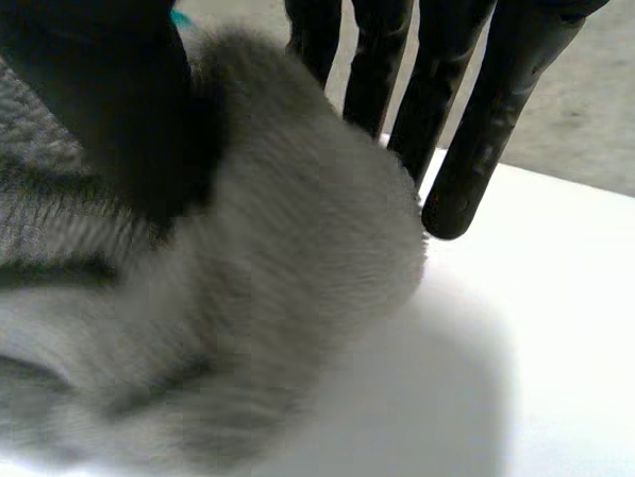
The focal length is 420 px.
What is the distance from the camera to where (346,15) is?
1.979 ft

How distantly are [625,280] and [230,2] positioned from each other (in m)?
0.699

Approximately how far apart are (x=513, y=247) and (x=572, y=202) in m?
0.194

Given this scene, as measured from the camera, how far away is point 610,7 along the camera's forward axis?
0.455 m

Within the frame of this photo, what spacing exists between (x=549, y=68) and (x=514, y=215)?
0.892 ft

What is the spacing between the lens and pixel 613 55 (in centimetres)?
46.6

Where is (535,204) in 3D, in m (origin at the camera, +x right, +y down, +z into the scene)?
(0.201, -0.031, 0.384)

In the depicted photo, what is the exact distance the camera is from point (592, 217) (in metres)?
0.378

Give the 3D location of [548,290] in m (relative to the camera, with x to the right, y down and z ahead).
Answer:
(0.127, 0.028, 0.230)

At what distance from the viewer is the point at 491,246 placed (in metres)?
0.273

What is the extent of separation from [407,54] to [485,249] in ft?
1.342

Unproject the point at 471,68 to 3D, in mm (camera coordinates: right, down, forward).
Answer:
(202, -222, 542)

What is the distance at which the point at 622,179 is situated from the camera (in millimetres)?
497

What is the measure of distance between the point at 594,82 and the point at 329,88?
0.354m

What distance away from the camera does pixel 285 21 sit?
0.659m

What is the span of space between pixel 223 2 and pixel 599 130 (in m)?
0.604

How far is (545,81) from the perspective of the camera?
0.507 metres

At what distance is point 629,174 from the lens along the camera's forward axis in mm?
493
